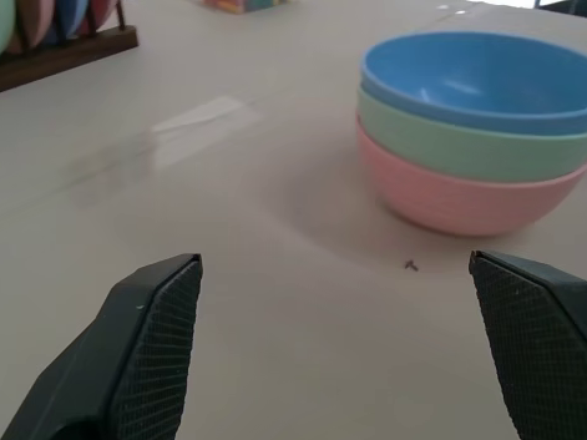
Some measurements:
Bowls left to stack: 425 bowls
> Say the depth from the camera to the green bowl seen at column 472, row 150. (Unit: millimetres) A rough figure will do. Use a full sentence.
Looking through the camera, the green bowl seen at column 472, row 150 is about 224 mm away.
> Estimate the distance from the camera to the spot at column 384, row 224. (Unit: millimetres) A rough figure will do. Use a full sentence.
The estimated depth of the spot at column 384, row 224 from the camera is 291 mm.
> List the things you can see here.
Stacked bowls, a rack with colourful dishes, a tabletop, gripper fingers
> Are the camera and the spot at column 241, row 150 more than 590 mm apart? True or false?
false
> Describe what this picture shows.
Two dark ridged gripper fingers reach over a pale tabletop with a stack of blue, green and pink bowls on the right and part of a rack of colourful dishes at the top left.
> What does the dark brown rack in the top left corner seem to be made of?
It seems to be made of wood.
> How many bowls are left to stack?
There are 425 bowls left to stack.
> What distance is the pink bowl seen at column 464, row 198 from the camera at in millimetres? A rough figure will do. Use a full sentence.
The pink bowl seen at column 464, row 198 lies at roughly 238 mm from the camera.
